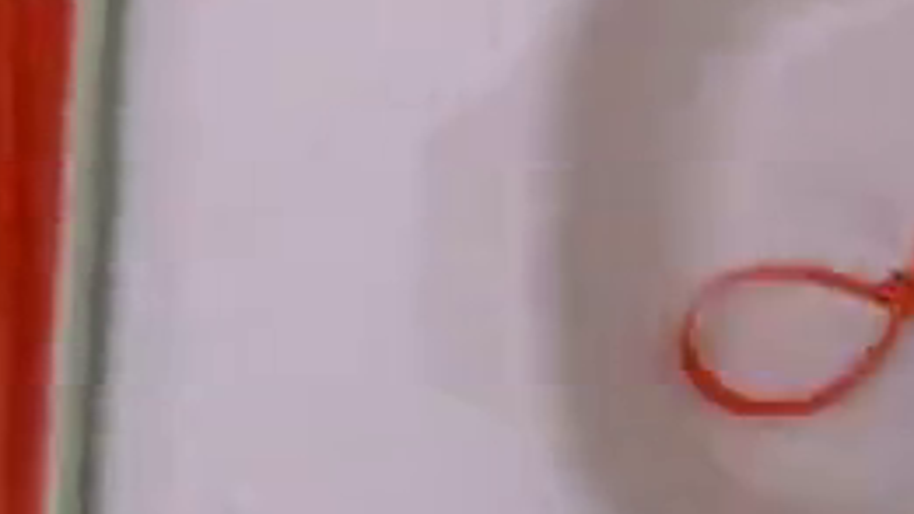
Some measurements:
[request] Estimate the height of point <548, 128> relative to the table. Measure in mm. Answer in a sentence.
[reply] It's 40 mm up.
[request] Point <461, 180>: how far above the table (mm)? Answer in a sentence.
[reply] It's 41 mm up.
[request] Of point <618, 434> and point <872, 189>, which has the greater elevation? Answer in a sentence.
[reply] It's point <618, 434>.
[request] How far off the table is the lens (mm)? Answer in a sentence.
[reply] It's 252 mm up.
